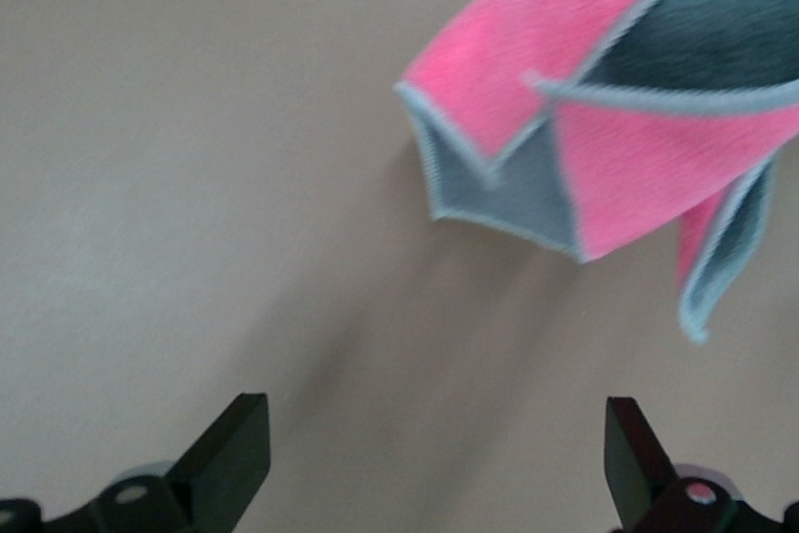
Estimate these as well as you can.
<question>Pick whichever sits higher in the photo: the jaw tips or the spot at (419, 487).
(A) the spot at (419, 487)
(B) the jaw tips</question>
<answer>B</answer>
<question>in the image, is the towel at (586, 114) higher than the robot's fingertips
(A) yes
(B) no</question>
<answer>A</answer>
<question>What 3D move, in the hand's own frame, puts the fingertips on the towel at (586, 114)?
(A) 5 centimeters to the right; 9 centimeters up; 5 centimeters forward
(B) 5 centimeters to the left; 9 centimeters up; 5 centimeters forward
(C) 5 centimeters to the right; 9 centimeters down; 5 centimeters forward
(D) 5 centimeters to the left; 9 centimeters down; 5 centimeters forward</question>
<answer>A</answer>
